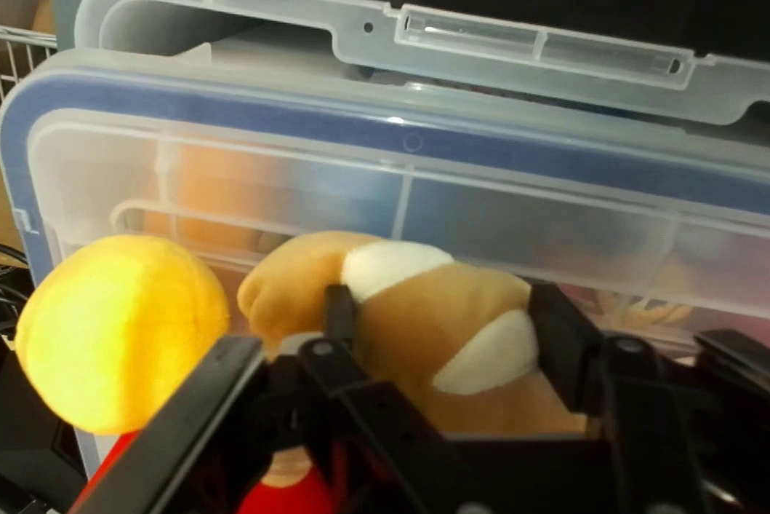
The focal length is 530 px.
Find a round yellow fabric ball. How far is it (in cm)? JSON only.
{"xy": [123, 335], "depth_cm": 15.8}
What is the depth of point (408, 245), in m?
0.177
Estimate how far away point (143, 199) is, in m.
0.193
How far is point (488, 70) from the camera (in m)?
0.214
